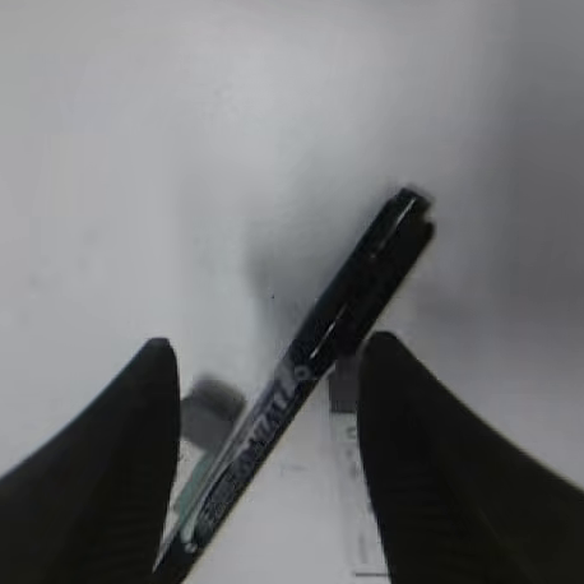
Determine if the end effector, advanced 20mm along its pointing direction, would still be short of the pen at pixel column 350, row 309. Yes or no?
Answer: yes
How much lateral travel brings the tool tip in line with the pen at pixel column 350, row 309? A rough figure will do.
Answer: 20mm to the right
